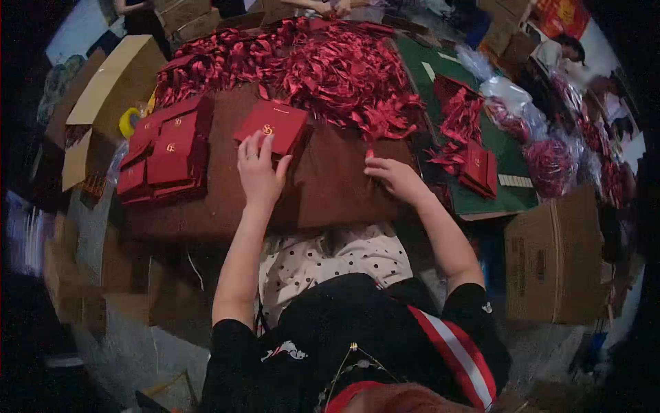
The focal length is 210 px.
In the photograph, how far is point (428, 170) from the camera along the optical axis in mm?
508

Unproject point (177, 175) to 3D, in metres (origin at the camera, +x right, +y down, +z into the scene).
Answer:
(-0.371, -0.078, 0.411)

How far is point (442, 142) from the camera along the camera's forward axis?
0.525 metres

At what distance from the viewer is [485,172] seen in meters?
0.479

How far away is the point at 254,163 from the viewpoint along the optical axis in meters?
0.369

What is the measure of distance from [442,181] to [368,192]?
0.680 ft

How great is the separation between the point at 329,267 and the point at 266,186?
25.8cm

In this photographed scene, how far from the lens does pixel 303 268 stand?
51.0 centimetres

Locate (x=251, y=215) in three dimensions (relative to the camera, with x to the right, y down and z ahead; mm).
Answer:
(-141, 14, 364)

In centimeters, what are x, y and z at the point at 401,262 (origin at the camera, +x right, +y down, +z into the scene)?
(19.9, 15.4, 54.8)

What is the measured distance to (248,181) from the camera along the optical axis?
1.207 feet

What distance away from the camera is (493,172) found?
1.581ft

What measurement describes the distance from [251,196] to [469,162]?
55.9 cm

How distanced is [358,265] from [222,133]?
0.539 metres

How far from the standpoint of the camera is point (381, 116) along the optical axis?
1.640 feet

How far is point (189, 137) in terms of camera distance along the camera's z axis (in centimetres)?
41.8

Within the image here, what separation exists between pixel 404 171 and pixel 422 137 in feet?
0.615
